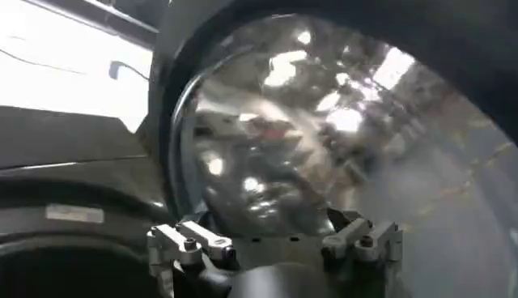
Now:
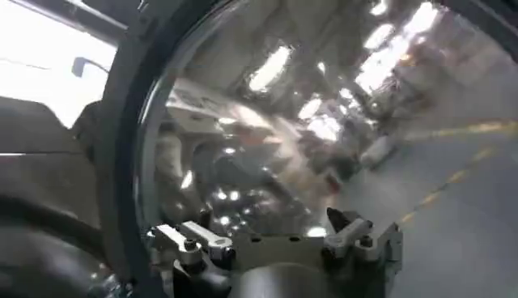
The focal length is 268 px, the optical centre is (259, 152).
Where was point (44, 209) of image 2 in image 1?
[136, 200]
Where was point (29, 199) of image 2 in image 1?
[127, 193]
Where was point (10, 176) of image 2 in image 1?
[112, 176]
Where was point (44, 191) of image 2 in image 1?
[134, 187]
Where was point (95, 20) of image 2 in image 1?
[126, 25]
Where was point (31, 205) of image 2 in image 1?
[128, 197]
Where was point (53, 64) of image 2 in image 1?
[92, 69]
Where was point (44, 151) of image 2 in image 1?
[126, 156]
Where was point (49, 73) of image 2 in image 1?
[91, 78]
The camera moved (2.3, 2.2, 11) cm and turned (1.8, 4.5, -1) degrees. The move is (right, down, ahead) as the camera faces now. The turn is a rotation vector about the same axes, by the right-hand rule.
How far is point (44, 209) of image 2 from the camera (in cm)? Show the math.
In image 1: (136, 200)
Lens distortion: small
Corrected for the turn = (136, 200) rotated by (-1.8, -4.5, 1) degrees = (108, 208)
Shift in x = 108 - 44 = 64 px
Pixels from centre = 108 - 259 = -151 px
Depth = (focal length * move right - pixels from centre * move ahead) / shift = (268 * 2.3 - (-151) * 11) / 64 = (616.4 - (-1661)) / 64 = 2277.4 / 64 = 35.6 cm
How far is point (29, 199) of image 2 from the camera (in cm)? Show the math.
In image 1: (127, 193)
Lens distortion: small
Corrected for the turn = (127, 193) rotated by (-1.8, -4.5, 1) degrees = (98, 201)
Shift in x = 98 - 29 = 69 px
Pixels from centre = 98 - 259 = -161 px
Depth = (focal length * move right - pixels from centre * move ahead) / shift = (268 * 2.3 - (-161) * 11) / 69 = (616.4 - (-1771)) / 69 = 2387.4 / 69 = 34.6 cm
